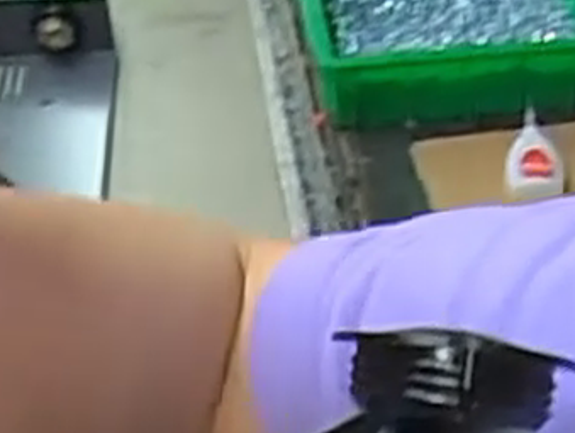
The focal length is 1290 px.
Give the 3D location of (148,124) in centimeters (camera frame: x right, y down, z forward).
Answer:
(-11.3, -7.5, 105.7)

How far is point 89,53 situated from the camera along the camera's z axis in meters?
1.13

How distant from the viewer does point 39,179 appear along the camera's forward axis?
3.873 ft

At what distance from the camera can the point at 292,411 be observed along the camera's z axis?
0.31 meters

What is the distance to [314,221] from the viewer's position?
1.02m

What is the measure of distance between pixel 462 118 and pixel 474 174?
62mm

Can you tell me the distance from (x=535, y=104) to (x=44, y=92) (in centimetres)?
41.7

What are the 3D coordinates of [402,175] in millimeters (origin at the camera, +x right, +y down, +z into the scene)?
(93, -33, 1028)

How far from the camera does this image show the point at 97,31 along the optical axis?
3.784 ft

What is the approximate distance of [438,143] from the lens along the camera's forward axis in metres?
1.02

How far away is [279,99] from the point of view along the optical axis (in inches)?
43.39

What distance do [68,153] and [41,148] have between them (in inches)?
1.01

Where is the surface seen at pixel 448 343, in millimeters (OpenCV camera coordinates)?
(25, 20, 200)

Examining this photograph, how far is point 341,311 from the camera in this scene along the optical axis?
1.043 ft

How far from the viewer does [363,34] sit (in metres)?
1.11

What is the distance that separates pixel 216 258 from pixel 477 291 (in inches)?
3.27

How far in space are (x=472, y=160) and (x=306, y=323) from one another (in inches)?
28.53

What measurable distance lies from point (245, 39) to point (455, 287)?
874 mm
